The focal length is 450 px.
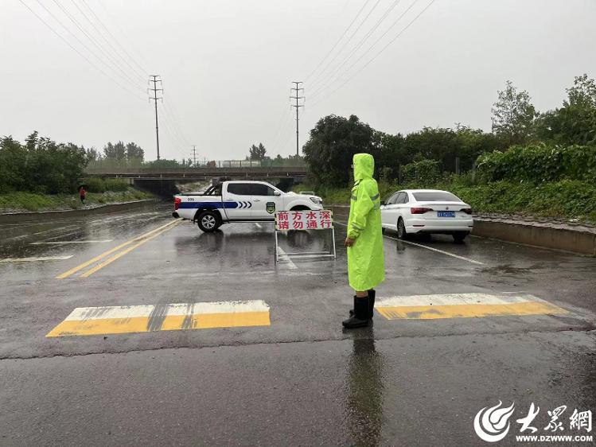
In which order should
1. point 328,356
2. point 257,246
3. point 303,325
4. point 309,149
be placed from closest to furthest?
point 328,356, point 303,325, point 257,246, point 309,149

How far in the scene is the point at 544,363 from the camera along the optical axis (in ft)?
12.7

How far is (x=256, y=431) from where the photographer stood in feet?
9.36

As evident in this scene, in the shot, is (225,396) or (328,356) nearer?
(225,396)

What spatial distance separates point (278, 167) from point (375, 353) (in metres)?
60.9

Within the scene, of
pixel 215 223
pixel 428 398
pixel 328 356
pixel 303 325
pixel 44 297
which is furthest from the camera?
pixel 215 223

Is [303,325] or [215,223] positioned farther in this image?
[215,223]

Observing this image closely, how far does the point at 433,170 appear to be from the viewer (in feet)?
83.7

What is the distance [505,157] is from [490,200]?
2278 millimetres

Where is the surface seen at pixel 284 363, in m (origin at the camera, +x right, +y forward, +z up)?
(-0.12, 3.91, -1.21)

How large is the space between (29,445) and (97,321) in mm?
2503

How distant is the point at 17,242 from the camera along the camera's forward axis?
13.5 meters

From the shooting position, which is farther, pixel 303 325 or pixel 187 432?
pixel 303 325

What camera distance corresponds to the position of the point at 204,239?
44.1ft

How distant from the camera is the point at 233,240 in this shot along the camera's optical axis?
1320 centimetres

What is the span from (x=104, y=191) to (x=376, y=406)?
46.1 meters

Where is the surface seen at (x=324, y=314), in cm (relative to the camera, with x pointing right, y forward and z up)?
(31, 535, -108)

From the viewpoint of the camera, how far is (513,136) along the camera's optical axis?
5001 centimetres

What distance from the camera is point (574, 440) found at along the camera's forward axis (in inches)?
110

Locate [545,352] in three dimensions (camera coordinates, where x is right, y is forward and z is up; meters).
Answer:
(2.25, 4.10, -1.17)

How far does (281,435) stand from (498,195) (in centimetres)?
1528

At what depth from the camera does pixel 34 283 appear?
7.24 metres

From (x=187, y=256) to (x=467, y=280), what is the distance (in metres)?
5.95
